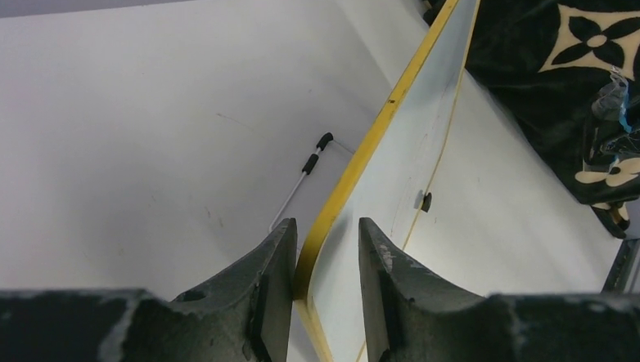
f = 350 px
### How far away does the surface at (x=187, y=124) sit from the point where this was shot, in centimeters?
about 37.0 cm

### Distance of the surface at (x=128, y=102) from the lens, in centimeters?
about 35.0 cm

### Farther one, the surface at (x=16, y=132) or the surface at (x=319, y=109)?
the surface at (x=319, y=109)

### Is the surface at (x=191, y=239) less than 80 cm away from where the picture was taken?
yes

### Compute the depth of the surface at (x=569, y=346) in camera coordinates. Report lengths in centimeters.
about 3.2 cm

